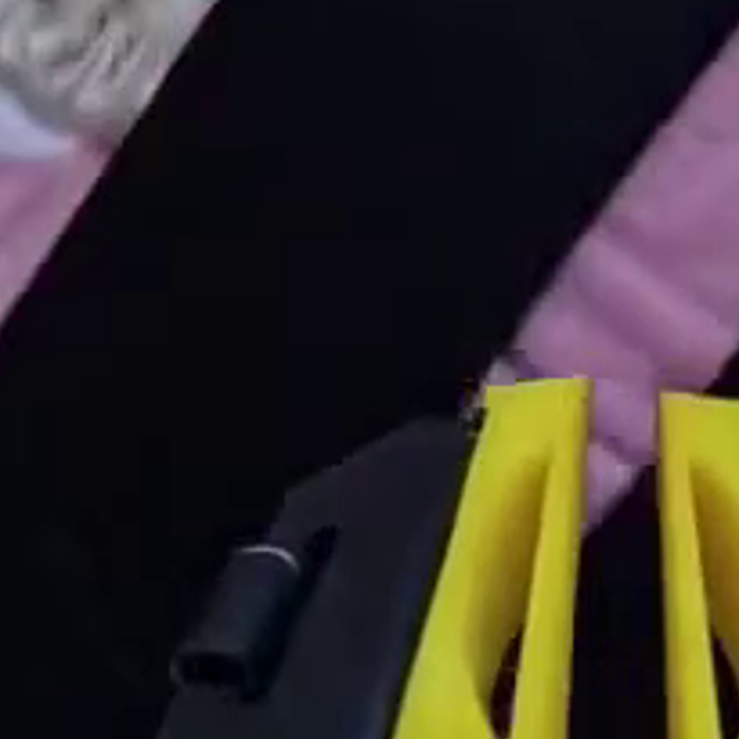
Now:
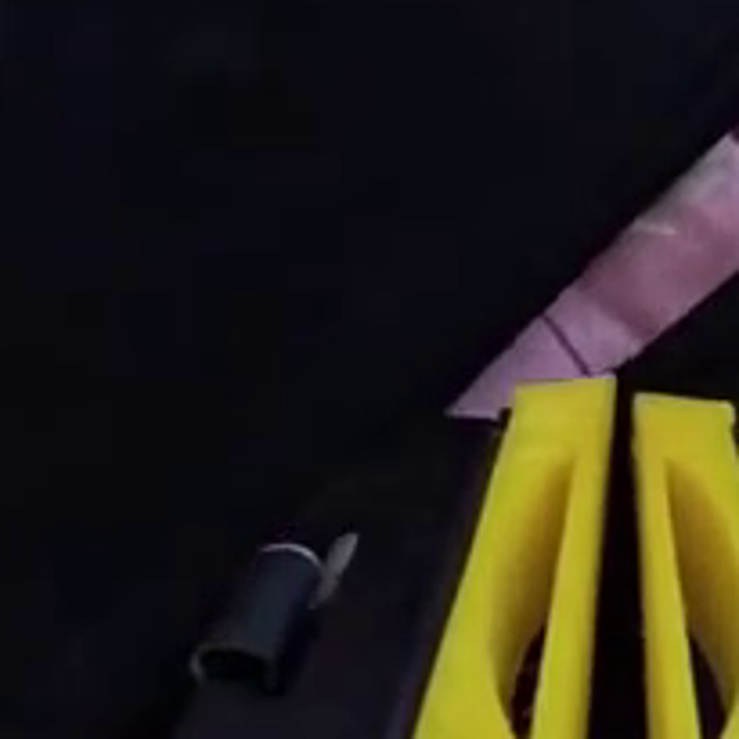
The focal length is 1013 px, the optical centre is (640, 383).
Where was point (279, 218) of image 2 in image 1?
[249, 488]
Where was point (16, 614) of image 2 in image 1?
out of view
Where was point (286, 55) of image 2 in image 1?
[231, 386]
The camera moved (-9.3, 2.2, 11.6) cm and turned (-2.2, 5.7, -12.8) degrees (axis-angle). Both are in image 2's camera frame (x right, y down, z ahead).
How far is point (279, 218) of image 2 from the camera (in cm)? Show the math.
Same point in image 1: (249, 488)
Lens distortion: too large to triangulate
Estimated depth: about 19.3 cm
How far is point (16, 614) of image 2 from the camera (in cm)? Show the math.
Same point in image 1: out of view, so can't triangulate
Estimated depth: about 17.1 cm
